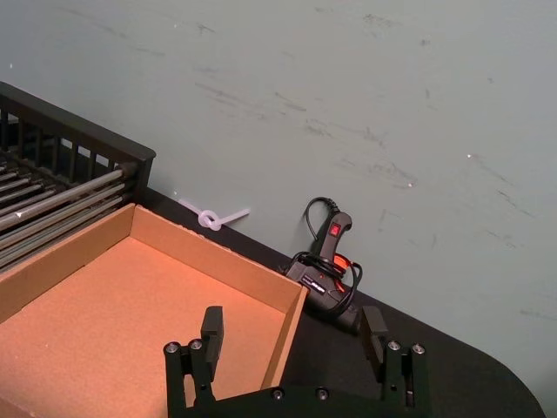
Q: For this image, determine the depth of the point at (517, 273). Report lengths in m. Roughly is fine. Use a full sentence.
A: The point at (517, 273) is at a depth of 0.37 metres.
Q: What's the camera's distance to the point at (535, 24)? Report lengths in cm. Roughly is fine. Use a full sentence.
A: From the lens, the point at (535, 24) is about 29 centimetres away.
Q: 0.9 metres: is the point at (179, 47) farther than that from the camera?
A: No.
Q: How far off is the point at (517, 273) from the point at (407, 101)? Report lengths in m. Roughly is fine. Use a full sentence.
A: The real-world distance between the point at (407, 101) and the point at (517, 273) is approximately 0.22 metres.
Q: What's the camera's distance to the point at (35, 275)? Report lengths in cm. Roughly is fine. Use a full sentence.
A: The z-distance from the camera to the point at (35, 275) is 25 centimetres.
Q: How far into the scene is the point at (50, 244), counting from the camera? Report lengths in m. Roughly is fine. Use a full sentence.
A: In this image, the depth of the point at (50, 244) is roughly 0.27 metres.
